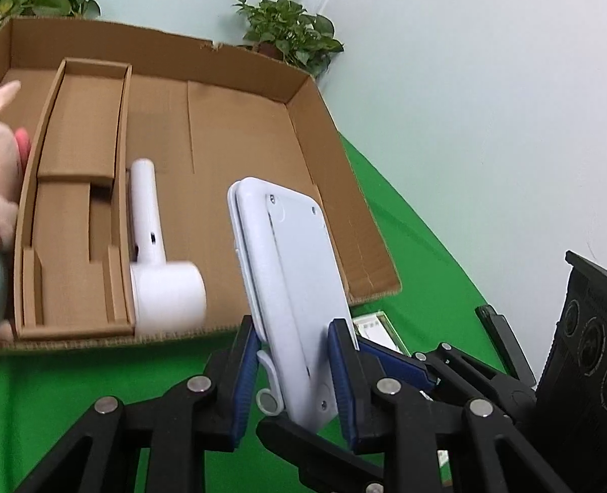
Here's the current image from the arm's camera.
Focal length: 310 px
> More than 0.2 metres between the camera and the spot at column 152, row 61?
Yes.
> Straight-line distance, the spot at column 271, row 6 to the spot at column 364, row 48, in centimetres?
Estimated: 36.3 centimetres.
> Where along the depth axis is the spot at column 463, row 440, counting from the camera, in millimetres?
I'd say 62 millimetres.
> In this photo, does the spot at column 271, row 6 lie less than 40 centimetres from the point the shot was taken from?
No.
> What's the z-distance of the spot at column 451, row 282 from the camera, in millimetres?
Estimated at 557 millimetres.
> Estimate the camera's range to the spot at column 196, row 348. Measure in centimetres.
Estimated at 23.7 centimetres.
